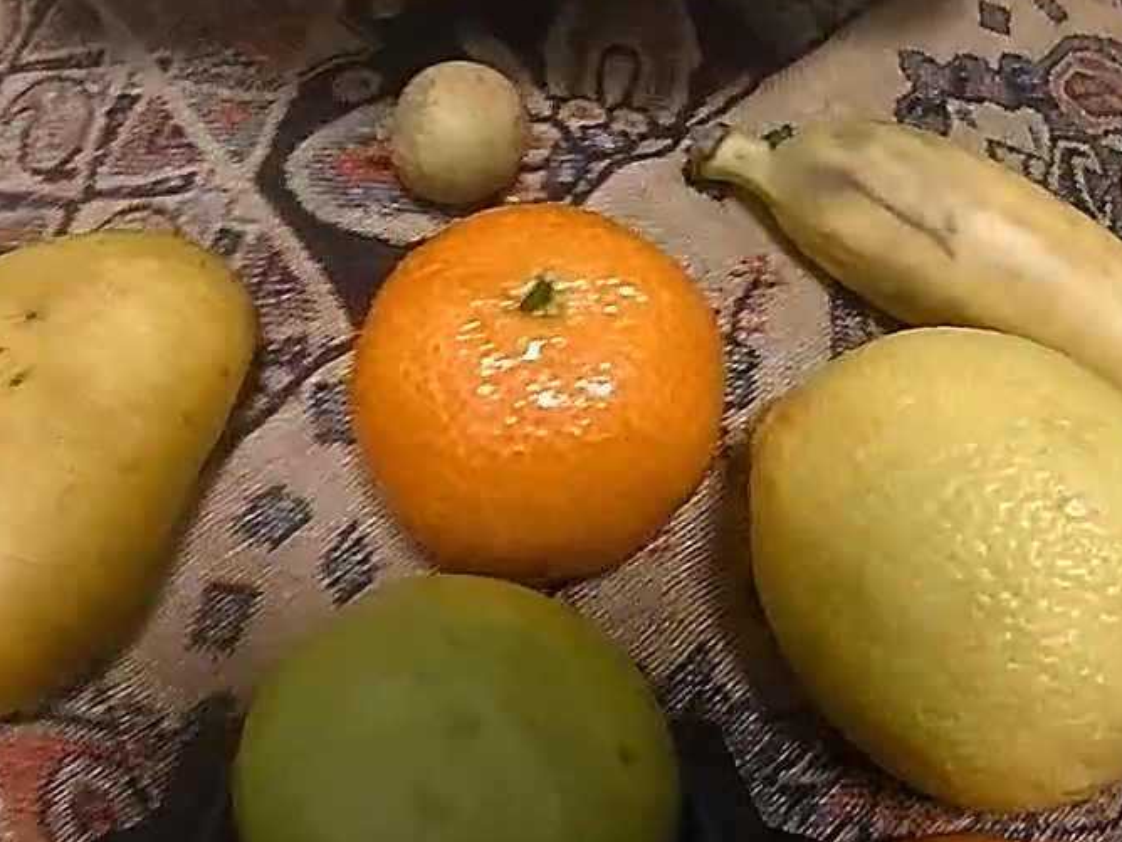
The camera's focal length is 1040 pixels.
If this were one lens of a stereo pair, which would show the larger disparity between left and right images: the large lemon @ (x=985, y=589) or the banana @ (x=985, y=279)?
the large lemon
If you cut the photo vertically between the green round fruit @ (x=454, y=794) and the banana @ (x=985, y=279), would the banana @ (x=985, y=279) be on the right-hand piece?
yes
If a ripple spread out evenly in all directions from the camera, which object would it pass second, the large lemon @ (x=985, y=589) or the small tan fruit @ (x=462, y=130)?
the small tan fruit
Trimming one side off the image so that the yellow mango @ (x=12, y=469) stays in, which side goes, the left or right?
right
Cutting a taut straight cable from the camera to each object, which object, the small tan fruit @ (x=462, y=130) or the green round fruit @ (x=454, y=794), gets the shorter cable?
the green round fruit
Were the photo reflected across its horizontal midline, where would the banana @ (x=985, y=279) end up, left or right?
right
